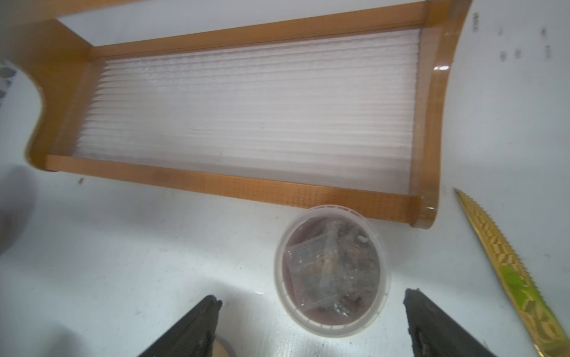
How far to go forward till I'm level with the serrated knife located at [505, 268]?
0.047 m.
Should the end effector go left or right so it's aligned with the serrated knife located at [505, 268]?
Right.
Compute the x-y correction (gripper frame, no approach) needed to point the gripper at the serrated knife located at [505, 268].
0.151 m right; 0.031 m down.
